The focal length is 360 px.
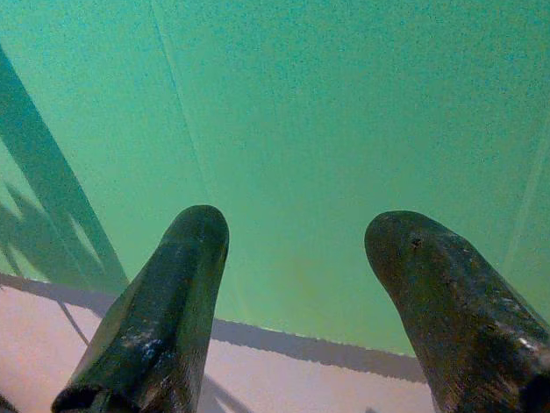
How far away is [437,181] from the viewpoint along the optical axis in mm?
119

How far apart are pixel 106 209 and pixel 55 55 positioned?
0.077 meters

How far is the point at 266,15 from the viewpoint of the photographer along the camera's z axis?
0.111 metres

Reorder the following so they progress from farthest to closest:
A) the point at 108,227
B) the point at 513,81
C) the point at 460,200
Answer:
1. the point at 108,227
2. the point at 460,200
3. the point at 513,81

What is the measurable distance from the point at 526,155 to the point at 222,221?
0.307 feet

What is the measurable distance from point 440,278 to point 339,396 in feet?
0.652

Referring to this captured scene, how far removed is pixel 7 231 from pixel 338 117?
0.762 feet

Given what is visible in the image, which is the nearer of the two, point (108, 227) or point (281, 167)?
point (281, 167)

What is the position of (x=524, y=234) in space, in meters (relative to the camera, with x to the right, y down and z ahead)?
(0.085, 0.010, 0.121)

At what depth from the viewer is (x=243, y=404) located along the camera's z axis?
0.956 ft

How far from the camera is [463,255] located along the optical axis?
0.228 ft

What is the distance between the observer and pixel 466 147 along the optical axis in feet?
0.364

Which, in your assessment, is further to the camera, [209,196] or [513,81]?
[209,196]

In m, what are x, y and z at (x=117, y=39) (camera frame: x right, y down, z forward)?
(-0.058, -0.062, 0.130)

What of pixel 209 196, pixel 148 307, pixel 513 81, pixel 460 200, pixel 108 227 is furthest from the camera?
pixel 108 227

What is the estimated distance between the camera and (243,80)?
12.4cm

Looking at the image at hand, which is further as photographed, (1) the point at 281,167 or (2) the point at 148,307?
(1) the point at 281,167

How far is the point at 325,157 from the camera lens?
130 millimetres

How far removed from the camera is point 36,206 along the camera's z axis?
20.6cm

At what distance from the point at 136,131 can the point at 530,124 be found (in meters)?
0.143

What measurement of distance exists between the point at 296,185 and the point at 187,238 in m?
0.071

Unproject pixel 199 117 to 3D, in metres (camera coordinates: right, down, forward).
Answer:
(-0.029, -0.035, 0.138)

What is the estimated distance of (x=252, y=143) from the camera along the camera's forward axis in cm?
13.7
